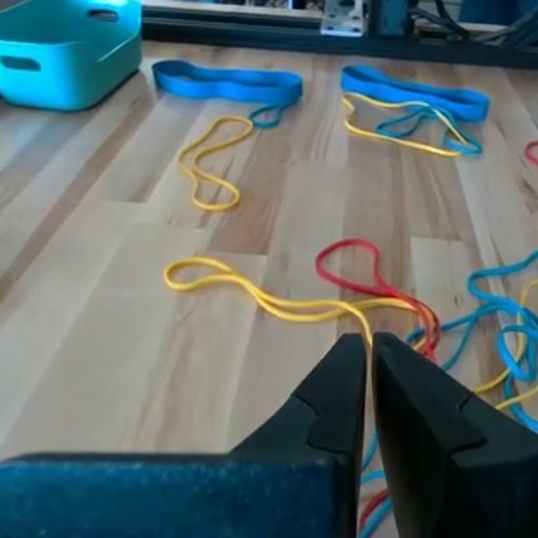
how far from the teal-green basket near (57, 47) are the gripper tips right now
No need to be exact. Write numbers in words.
sixteen inches
